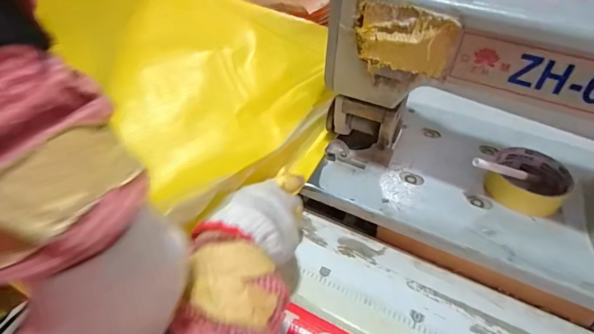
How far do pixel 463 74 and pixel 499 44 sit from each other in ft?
0.116

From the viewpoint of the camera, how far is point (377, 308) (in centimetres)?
36.3

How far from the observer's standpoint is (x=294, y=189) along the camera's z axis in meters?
0.391

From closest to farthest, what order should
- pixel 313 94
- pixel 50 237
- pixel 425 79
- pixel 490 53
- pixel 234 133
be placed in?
pixel 50 237 < pixel 490 53 < pixel 425 79 < pixel 234 133 < pixel 313 94

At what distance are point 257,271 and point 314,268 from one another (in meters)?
0.155

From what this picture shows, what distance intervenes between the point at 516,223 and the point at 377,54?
23.0 centimetres

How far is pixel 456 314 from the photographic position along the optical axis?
36.1 cm

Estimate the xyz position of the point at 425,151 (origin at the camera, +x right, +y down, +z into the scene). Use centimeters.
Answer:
(16.8, -2.1, 47.3)

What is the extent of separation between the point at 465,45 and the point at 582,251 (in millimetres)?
234

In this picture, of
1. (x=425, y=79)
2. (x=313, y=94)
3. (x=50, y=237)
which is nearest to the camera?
(x=50, y=237)

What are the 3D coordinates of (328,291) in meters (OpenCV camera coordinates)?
(0.032, 0.129, 0.373)

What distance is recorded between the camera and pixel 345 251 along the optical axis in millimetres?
409

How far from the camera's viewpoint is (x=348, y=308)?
0.363m

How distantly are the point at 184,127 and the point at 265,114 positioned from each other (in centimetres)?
10.1

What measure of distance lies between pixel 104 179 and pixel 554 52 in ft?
1.049

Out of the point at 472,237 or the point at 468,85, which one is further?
the point at 472,237

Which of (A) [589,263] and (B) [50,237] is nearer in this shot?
(B) [50,237]

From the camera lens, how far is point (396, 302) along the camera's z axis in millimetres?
368

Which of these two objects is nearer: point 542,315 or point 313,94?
point 542,315

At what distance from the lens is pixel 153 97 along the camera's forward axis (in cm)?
37.1

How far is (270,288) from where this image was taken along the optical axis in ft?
0.803

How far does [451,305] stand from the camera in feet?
1.204

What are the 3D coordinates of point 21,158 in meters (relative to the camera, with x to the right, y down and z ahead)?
(-0.095, -0.003, 0.125)
